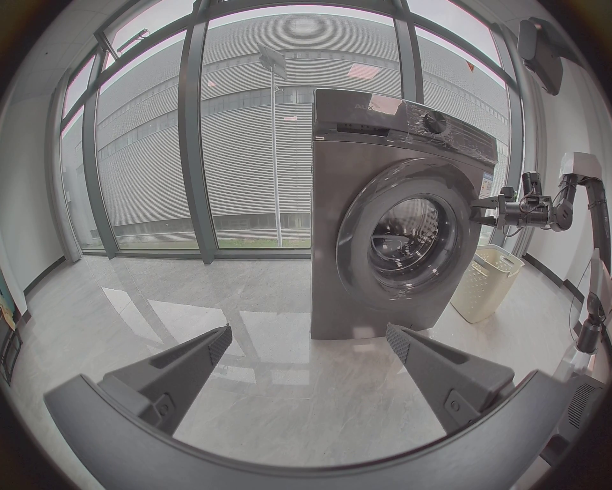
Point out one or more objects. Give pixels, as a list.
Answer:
- laundry basket (487, 280)

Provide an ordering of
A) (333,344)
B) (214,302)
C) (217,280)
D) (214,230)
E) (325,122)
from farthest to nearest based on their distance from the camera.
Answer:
(214,230)
(217,280)
(214,302)
(333,344)
(325,122)

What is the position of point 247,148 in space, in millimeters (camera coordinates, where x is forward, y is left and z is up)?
(975, 390, 642)

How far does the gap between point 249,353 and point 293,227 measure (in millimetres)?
876

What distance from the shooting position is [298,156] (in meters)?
1.009

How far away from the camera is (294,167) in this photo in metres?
1.041

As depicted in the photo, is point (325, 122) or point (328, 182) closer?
point (325, 122)

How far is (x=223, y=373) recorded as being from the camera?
1.617ft

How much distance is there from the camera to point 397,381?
0.451 meters

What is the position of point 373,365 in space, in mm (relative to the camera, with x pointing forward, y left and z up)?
(527, -264, -470)

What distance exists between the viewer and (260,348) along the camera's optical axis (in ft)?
1.990

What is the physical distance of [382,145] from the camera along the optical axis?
12.57 inches

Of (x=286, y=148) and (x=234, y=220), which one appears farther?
(x=234, y=220)

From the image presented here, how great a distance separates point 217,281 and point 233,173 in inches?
29.30

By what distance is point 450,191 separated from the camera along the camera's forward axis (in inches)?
14.16

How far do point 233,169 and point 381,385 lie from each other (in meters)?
1.414

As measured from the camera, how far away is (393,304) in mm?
536

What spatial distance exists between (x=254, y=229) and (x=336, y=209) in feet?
3.161
